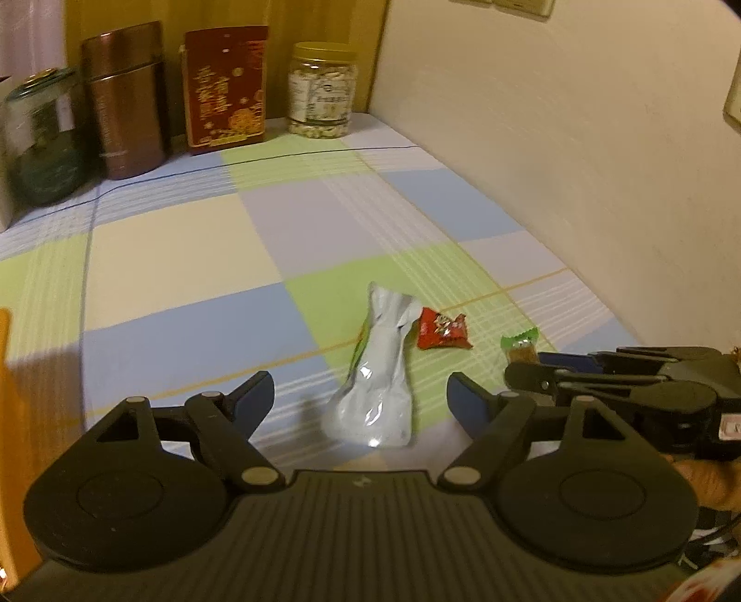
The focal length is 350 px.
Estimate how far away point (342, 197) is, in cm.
36.6
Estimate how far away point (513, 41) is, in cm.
30.1
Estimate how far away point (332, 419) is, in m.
0.195
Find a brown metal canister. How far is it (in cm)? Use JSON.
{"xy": [122, 61], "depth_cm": 25.3}
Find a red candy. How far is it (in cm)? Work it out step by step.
Location: (438, 331)
Endpoints: (419, 328), (466, 328)
Apparent size = 466 − 419 = 47 px
True size ≈ 3.5 cm
Distance from the camera = focal length × true size / apparent size = 350 × 3.5 / 47 = 26.1 cm
